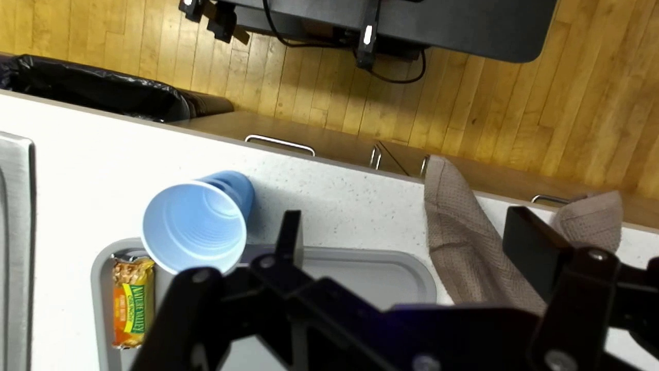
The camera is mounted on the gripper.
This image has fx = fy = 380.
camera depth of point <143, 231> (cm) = 34.3
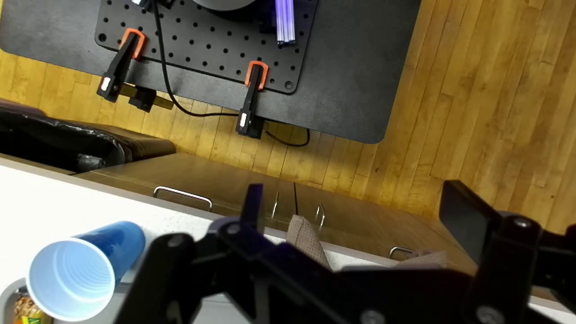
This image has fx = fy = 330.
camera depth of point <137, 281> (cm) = 9.2
